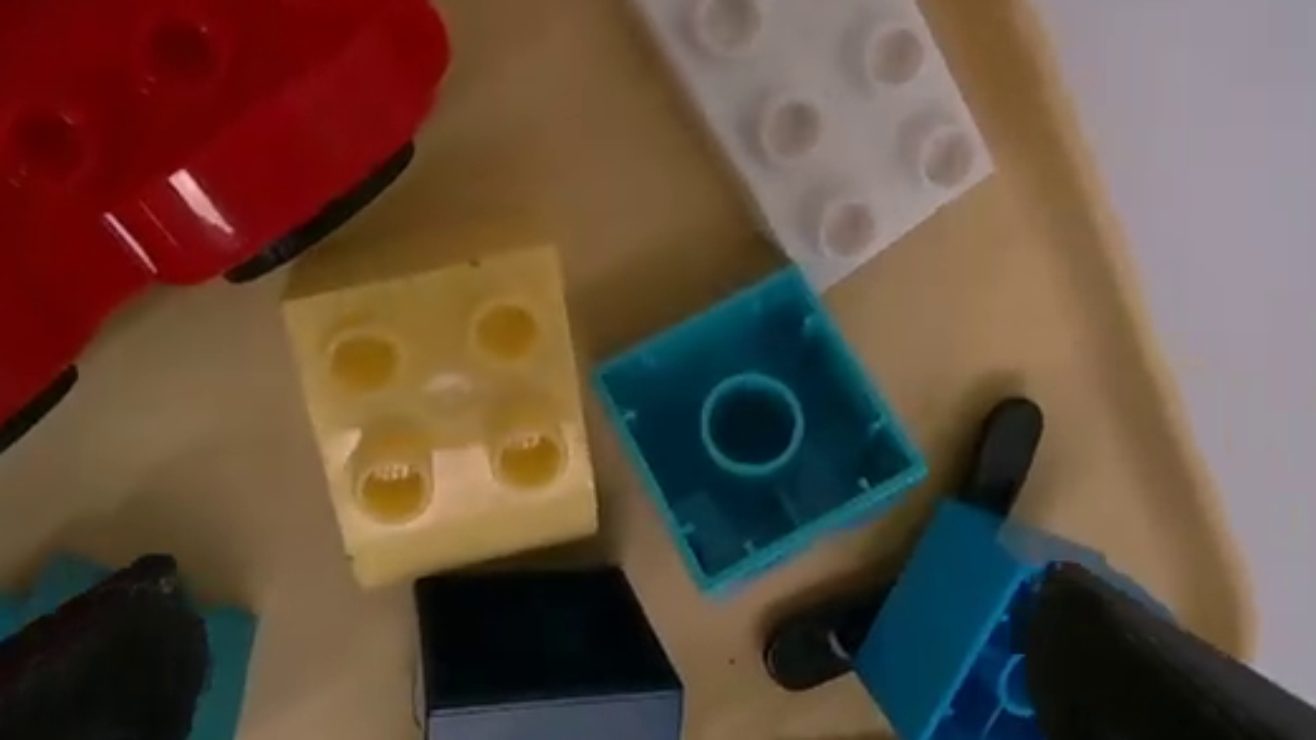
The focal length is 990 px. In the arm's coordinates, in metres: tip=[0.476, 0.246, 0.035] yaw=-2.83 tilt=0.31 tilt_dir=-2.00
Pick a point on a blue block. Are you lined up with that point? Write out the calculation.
Blue block: at (976, 632)
Where the gripper would land: (552, 474)
Gap right in the image ~ 0.060 m
Gap up in the image ~ -0.028 m
Image right, in the arm's axes = (cos(yaw), sin(yaw)) = (cos(-2.83), sin(-2.83)) = (-0.952, -0.307)
Image up, in the arm's axes = (-sin(yaw), cos(yaw)) = (0.307, -0.952)
Move = gap right * image right + gap up * image up = 0.060 * (-0.952, -0.307) + (-0.028) * (0.307, -0.952) = (-0.066, 0.008) m
Goal = tip + move = (0.476, 0.246) + (-0.066, 0.008) = (0.410, 0.254) m
Distance to move = sqrt((-0.066)**2 + 0.008**2) = 0.066 m
Lined up (within 0.02 m)? 0.066 >= 0.02, so no
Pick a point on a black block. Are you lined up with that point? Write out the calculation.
Black block: at (549, 680)
Where the gripper would land: (552, 474)
Gap right in the image ~ -0.001 m
Gap up in the image ~ -0.026 m
Image right, in the arm's axes = (cos(yaw), sin(yaw)) = (cos(-2.83), sin(-2.83)) = (-0.952, -0.307)
Image up, in the arm's axes = (-sin(yaw), cos(yaw)) = (0.307, -0.952)
Move = gap right * image right + gap up * image up = -0.001 * (-0.952, -0.307) + (-0.026) * (0.307, -0.952) = (-0.007, 0.025) m
Goal = tip + move = (0.476, 0.246) + (-0.007, 0.025) = (0.469, 0.271) m
Distance to move = sqrt((-0.007)**2 + 0.025**2) = 0.026 m
Lined up (within 0.02 m)? 0.026 >= 0.02, so no
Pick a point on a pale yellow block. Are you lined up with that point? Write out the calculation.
Pale yellow block: at (476, 488)
Where the gripper would land: (552, 474)
Gap right in the image ~ -0.009 m
Gap up in the image ~ -0.001 m
Image right, in the arm's axes = (cos(yaw), sin(yaw)) = (cos(-2.83), sin(-2.83)) = (-0.952, -0.307)
Image up, in the arm's axes = (-sin(yaw), cos(yaw)) = (0.307, -0.952)
Move = gap right * image right + gap up * image up = -0.009 * (-0.952, -0.307) + (-0.001) * (0.307, -0.952) = (0.008, 0.004) m
Goal = tip + move = (0.476, 0.246) + (0.008, 0.004) = (0.484, 0.250) m
Distance to move = sqrt(0.008**2 + 0.004**2) = 0.009 m
Lined up (within 0.02 m)? 0.009 < 0.02, so yes
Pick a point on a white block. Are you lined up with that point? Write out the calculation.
White block: at (786, 26)
Where the gripper would land: (552, 474)
Gap right in the image ~ 0.034 m
Gap up in the image ~ 0.055 m
Image right, in the arm's axes = (cos(yaw), sin(yaw)) = (cos(-2.83), sin(-2.83)) = (-0.952, -0.307)
Image up, in the arm's axes = (-sin(yaw), cos(yaw)) = (0.307, -0.952)
Move = gap right * image right + gap up * image up = 0.034 * (-0.952, -0.307) + 0.055 * (0.307, -0.952) = (-0.015, -0.063) m
Goal = tip + move = (0.476, 0.246) + (-0.015, -0.063) = (0.461, 0.183) m
Distance to move = sqrt((-0.015)**2 + (-0.063)**2) = 0.065 m
Lined up (within 0.02 m)? 0.065 >= 0.02, so no
